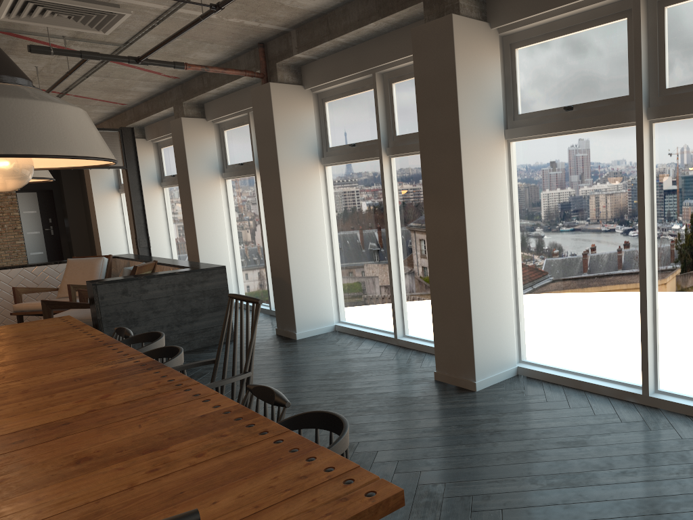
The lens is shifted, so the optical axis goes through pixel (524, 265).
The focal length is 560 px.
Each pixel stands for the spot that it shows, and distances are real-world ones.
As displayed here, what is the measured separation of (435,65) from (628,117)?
1441mm

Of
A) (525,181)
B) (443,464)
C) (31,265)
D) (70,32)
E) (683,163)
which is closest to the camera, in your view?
(443,464)

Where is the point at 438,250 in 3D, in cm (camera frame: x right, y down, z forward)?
(-66, -11, 426)

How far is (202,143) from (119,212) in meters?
5.70

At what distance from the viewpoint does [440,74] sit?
3.98 meters

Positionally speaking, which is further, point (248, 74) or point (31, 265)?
point (31, 265)

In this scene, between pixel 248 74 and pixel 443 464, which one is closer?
pixel 443 464

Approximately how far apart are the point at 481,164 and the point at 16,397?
9.27 feet

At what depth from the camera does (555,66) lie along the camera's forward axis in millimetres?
4001

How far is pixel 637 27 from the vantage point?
3.42 metres

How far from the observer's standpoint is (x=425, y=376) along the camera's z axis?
4570 mm

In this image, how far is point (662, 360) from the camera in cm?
372

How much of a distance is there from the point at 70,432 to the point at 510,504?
1722 mm

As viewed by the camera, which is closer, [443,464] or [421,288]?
[443,464]

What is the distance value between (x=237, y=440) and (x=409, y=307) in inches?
154

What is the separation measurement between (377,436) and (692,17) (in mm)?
3143

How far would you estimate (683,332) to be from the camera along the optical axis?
3592 millimetres

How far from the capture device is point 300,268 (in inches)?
237

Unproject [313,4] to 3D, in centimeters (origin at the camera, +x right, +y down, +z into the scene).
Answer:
(-179, -220, 475)

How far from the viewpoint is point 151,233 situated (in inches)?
386

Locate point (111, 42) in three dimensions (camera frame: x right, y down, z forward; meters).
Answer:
(-4.06, -2.18, 5.51)

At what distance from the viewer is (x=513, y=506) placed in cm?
262

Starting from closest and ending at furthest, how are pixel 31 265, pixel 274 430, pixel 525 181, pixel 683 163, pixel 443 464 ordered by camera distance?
pixel 274 430, pixel 443 464, pixel 683 163, pixel 525 181, pixel 31 265
